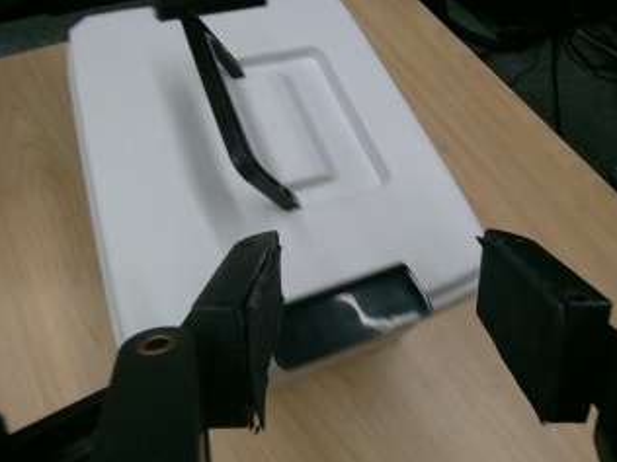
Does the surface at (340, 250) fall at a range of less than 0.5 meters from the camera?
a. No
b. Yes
b. Yes
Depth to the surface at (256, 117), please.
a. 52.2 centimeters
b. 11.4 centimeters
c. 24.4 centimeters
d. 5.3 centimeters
c. 24.4 centimeters
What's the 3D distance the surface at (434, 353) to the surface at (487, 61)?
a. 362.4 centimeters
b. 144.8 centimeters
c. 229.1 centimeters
b. 144.8 centimeters
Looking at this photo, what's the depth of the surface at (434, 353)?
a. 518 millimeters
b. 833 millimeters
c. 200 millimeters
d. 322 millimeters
d. 322 millimeters
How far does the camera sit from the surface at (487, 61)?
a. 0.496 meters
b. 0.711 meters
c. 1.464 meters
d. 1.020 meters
c. 1.464 meters
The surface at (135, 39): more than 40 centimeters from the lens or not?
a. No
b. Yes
a. No
